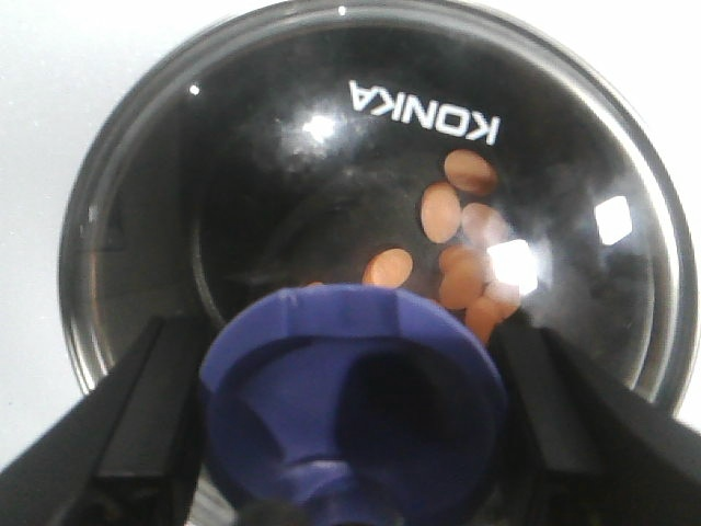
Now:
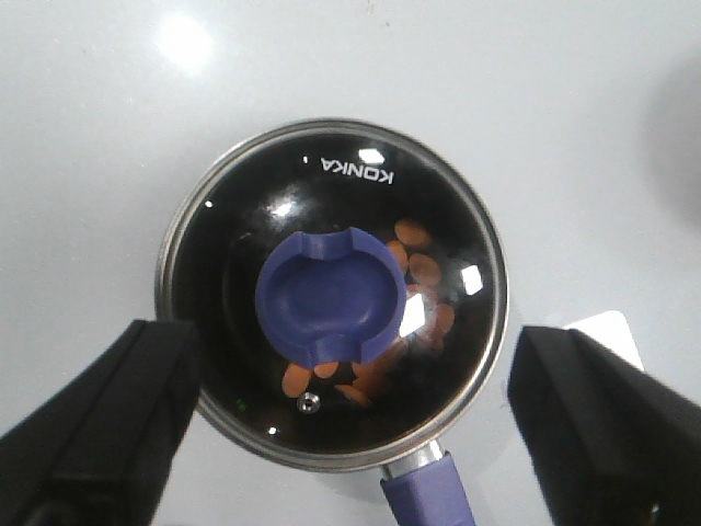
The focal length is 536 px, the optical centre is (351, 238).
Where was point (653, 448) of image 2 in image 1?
on the gripper
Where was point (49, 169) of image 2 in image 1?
out of view
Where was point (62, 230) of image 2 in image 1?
out of view
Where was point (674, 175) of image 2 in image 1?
out of view
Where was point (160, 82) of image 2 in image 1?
out of view
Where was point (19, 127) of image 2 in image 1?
out of view
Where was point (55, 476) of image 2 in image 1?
on the gripper
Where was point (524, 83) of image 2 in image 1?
out of view
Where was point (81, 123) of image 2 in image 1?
out of view
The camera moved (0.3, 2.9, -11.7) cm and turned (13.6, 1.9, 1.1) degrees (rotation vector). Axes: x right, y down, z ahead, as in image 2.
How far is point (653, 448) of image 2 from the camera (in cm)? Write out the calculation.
Same point in image 1: it moves with the camera, so can't triangulate
Estimated depth ≈ 7.4 cm
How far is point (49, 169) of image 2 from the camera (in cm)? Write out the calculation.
Same point in image 1: out of view, so can't triangulate
Estimated depth ≈ 35.8 cm
